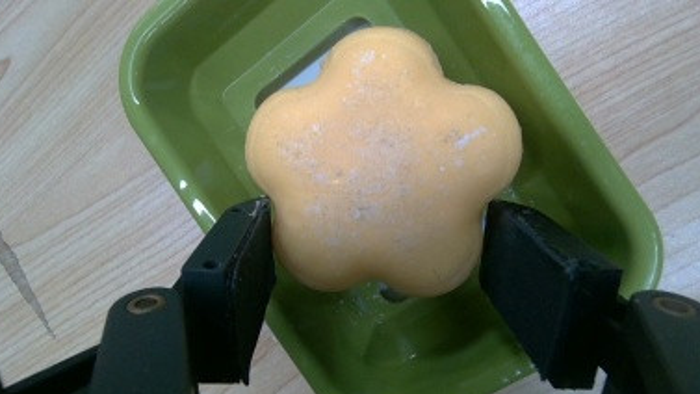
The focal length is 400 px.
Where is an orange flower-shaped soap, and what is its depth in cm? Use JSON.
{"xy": [381, 157], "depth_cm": 7.4}
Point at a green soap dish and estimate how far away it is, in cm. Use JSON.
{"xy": [583, 186], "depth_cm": 9.6}
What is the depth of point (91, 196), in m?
0.152
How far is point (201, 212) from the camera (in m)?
0.106
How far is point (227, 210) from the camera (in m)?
0.086
